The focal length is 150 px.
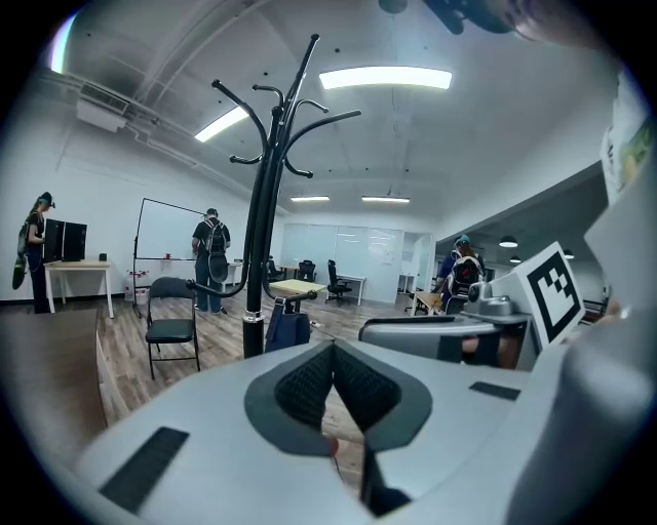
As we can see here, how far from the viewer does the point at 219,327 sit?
5.945 ft

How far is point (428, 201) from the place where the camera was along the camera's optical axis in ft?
13.19

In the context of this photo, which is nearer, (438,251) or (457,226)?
(457,226)

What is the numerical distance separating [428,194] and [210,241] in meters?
5.35

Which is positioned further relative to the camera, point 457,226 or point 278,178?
point 457,226

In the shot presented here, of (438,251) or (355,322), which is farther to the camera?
(438,251)

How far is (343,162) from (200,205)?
350.1cm

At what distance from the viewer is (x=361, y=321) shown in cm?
286.2

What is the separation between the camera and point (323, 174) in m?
4.07

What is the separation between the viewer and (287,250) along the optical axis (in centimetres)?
510.2

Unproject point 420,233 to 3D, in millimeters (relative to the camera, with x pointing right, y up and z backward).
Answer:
(2620, 830, -4038)

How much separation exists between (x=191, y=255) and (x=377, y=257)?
4.46 m

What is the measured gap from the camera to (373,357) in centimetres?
7.7

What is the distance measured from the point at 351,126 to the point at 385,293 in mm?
4076

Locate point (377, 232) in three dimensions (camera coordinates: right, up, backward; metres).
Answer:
(1.402, 0.872, -4.355)

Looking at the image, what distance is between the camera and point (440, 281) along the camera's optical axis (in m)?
1.40

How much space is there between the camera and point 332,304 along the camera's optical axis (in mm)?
3802
